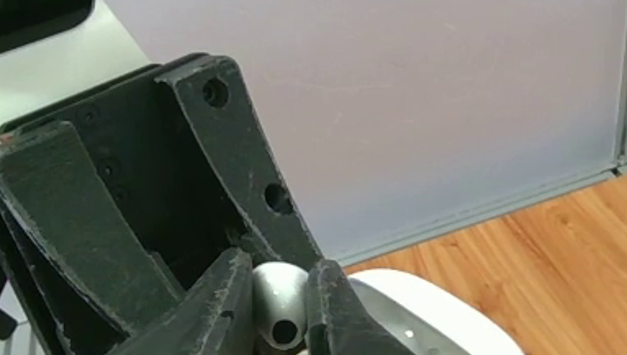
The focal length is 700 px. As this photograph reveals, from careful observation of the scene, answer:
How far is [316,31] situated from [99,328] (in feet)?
1.766

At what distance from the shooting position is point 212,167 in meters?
0.180

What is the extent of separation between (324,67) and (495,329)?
58.7cm

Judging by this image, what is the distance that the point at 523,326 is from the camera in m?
0.678

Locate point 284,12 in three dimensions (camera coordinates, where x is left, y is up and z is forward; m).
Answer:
(0.028, 0.155, 0.661)

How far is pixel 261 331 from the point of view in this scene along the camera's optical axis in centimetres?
14.9

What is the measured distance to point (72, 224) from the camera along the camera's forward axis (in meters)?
0.159

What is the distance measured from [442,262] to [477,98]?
0.601 ft

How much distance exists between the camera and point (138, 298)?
162 mm

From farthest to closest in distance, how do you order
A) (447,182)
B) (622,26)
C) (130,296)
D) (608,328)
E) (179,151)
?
(447,182) → (622,26) → (608,328) → (179,151) → (130,296)

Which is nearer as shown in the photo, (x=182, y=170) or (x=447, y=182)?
(x=182, y=170)

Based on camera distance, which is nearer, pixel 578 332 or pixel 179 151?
pixel 179 151

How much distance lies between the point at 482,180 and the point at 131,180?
70.8cm

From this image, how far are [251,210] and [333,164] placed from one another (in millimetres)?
601

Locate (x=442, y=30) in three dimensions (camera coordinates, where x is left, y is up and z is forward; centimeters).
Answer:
(-13.1, 14.9, 71.3)

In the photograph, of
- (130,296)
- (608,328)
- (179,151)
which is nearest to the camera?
(130,296)

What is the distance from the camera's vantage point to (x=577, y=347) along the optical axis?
64.8cm

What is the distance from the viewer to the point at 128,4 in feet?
2.033

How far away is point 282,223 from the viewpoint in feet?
0.602

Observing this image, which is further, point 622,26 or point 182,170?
point 622,26

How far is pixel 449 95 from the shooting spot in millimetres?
763

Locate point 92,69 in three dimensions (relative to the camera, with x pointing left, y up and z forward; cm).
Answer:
(6.0, 2.9, 19.0)

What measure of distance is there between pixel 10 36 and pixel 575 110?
0.748 meters
